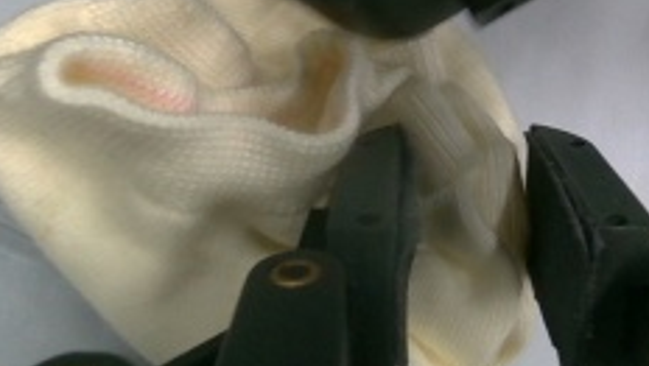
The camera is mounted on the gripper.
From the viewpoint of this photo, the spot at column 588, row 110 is 158 millimeters away.
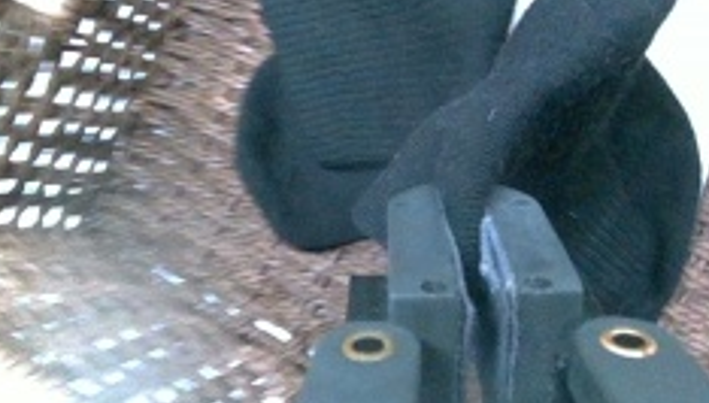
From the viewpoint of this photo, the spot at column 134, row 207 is 295 millimeters away.
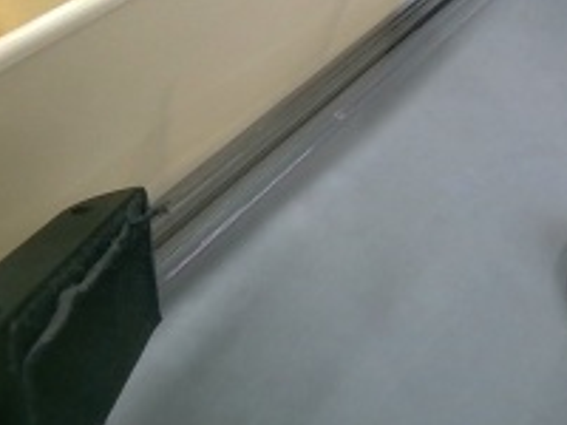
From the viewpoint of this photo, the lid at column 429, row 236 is 159 millimeters away.
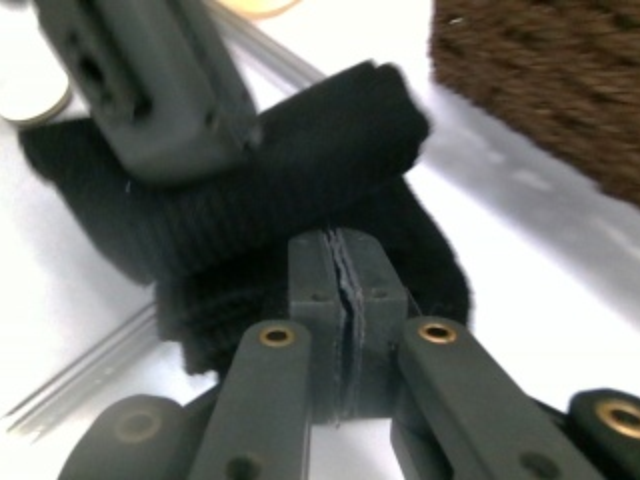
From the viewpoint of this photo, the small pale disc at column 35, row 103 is 198 millimeters away.
